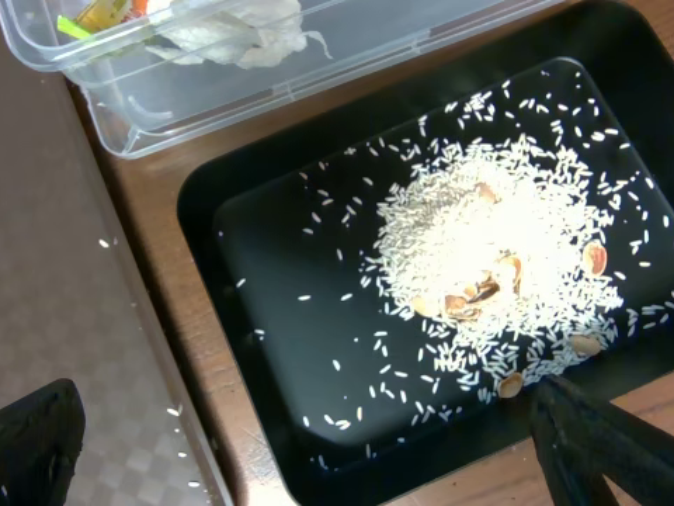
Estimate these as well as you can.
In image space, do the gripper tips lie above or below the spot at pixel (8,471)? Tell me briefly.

In the camera image, the gripper tips are above the spot at pixel (8,471).

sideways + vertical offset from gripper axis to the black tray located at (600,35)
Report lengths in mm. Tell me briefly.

Shift 171 mm to the right and 76 mm up.

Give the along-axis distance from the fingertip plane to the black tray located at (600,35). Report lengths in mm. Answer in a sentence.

Counting only the direction the gripper points, the black tray located at (600,35) is ahead of the jaw tips by 215 mm.

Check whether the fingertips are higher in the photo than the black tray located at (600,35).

No.

